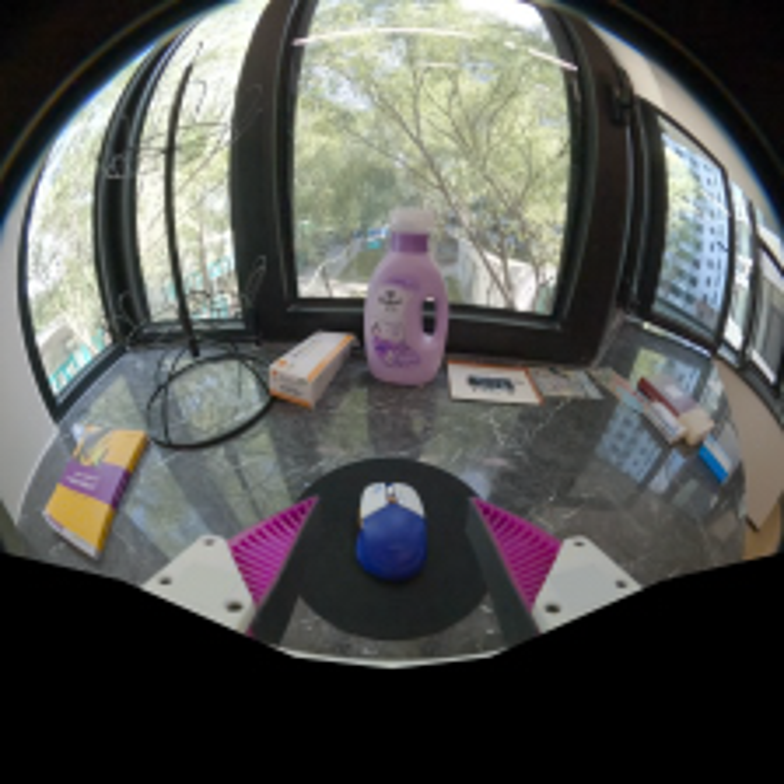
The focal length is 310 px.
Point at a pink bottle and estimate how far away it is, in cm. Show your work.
Position in the image: (397, 348)
Edge pixels: (369, 295), (446, 295)
Size in pixels = 446 - 369 = 77 px
Real size ≈ 11.3 cm
Depth = focal length × real size / size in pixels = 310 × 11.3 / 77 = 45.5 cm
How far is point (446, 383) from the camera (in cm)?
51.1
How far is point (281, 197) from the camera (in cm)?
43.6
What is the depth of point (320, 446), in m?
0.384
